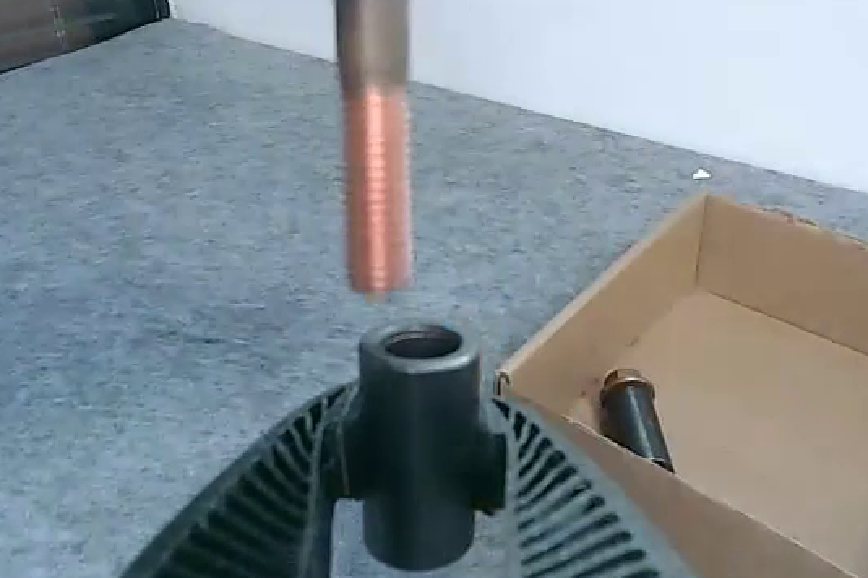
Estimate the black sleeve's real width, not how big it looks in the image. Answer in a sentence. The span of the black sleeve from edge to edge is 2.4 centimeters.
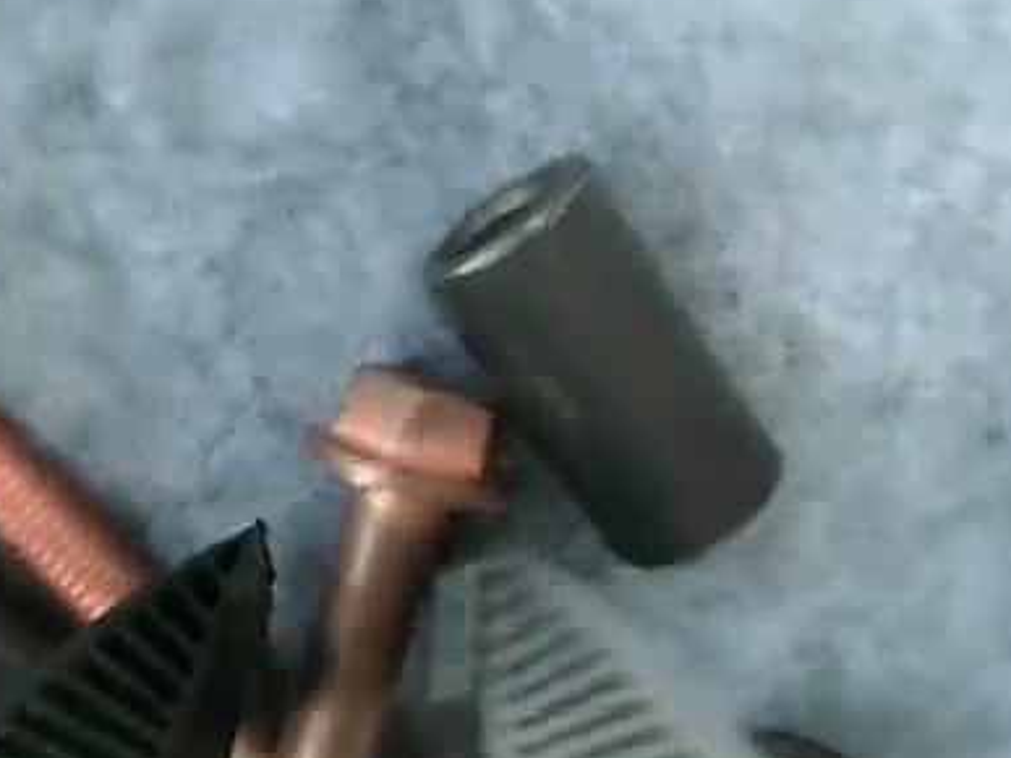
Estimate the loose sleeve's real width, not how big it looks in the image. Answer in a sentence. The span of the loose sleeve from edge to edge is 1.7 centimeters.
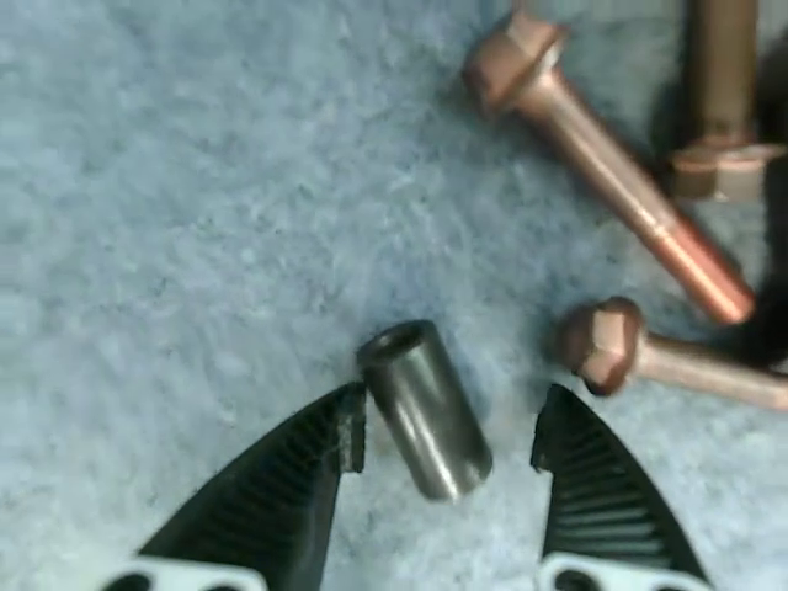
Estimate the dark sleeve's real width, not how big it looks in the image. Answer in a sentence. The span of the dark sleeve from edge to edge is 1.7 centimeters.
